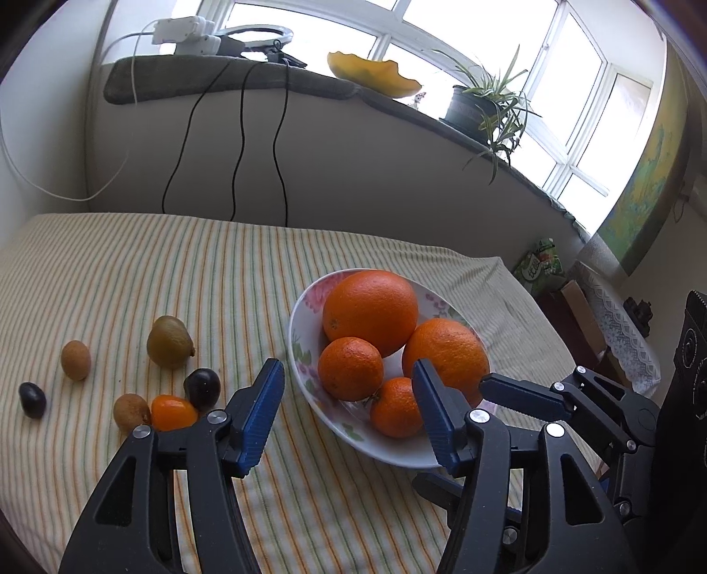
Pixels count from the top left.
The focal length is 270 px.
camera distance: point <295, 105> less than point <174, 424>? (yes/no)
No
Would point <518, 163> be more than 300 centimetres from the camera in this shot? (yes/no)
No
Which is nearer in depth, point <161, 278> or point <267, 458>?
Point <267, 458>
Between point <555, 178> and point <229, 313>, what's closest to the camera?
Point <229, 313>
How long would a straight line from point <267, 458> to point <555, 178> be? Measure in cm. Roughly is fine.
Around 241 centimetres
